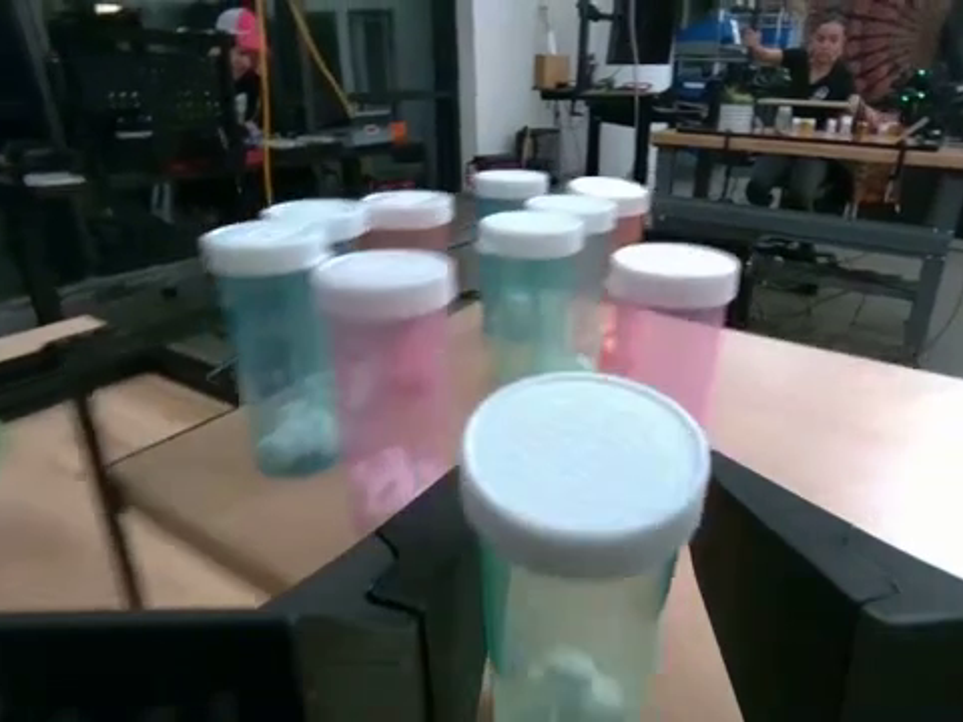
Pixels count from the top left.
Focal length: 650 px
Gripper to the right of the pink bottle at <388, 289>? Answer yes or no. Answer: Yes.
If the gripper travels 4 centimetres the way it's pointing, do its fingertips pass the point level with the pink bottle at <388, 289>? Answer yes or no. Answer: Yes.
